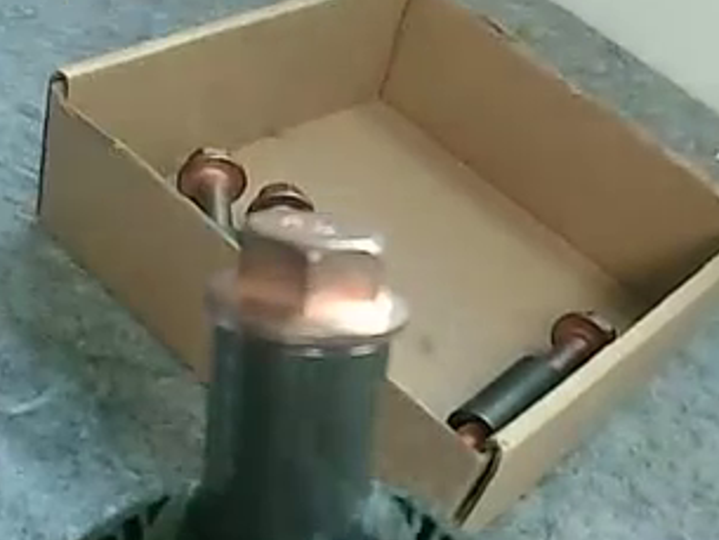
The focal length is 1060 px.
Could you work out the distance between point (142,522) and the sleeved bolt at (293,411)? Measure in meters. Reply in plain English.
They're about 0.022 metres apart.
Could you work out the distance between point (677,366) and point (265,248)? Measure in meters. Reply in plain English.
They're about 0.263 metres apart.
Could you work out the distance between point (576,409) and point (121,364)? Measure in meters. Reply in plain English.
They're about 0.115 metres apart.
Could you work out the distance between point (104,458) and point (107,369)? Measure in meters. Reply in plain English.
They're about 0.028 metres apart.
